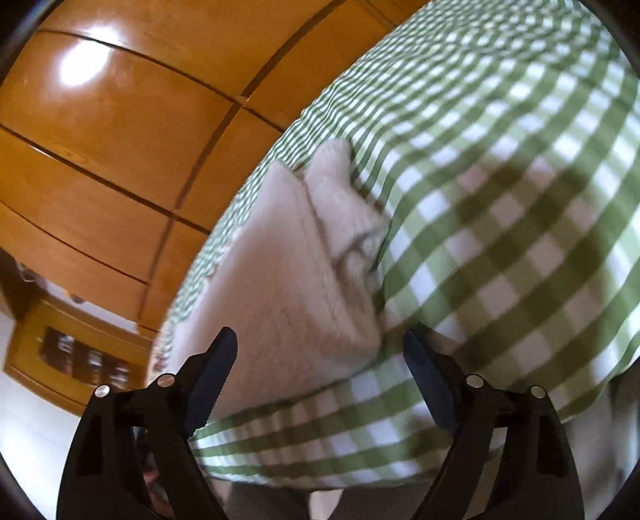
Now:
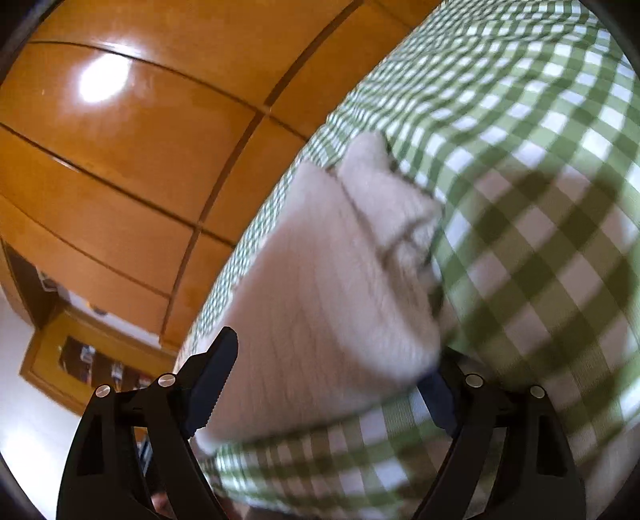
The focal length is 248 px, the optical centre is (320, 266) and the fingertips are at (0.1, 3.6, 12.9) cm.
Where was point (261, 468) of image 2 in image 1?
[238, 443]
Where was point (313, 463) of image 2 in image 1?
[282, 436]
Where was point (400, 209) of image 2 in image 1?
[351, 226]
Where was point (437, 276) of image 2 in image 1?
[380, 282]
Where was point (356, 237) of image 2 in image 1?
[314, 246]
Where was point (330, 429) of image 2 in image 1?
[294, 406]
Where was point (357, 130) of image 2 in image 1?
[327, 130]
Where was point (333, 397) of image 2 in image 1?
[294, 380]
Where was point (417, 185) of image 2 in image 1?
[371, 197]
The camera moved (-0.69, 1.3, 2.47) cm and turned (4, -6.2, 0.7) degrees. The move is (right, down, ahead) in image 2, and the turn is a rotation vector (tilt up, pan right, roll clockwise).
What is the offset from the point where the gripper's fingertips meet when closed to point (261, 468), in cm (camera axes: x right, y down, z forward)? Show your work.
In image 1: (238, 443)
Lens distortion: too large to triangulate
Depth by eye ~ 15.0 cm
Right of the camera ~ -4.9 cm
Down from the camera ~ 16.7 cm
Offset = (right, down, depth) - fingertips = (-4.9, 16.7, 15.0) - (0.1, 3.6, 12.9) = (-5.0, 13.1, 2.1) cm
If I closed now, would that point be between the fingertips? no
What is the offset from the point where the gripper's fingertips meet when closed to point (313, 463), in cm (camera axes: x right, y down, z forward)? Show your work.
In image 1: (282, 436)
Lens distortion: too large to triangulate
Depth by eye ~ 11.4 cm
Right of the camera ~ -0.4 cm
Down from the camera ~ 11.8 cm
Offset = (right, down, depth) - fingertips = (-0.4, 11.8, 11.4) - (0.1, 3.6, 12.9) = (-0.5, 8.2, -1.5) cm
If I closed now, would that point be between the fingertips? no
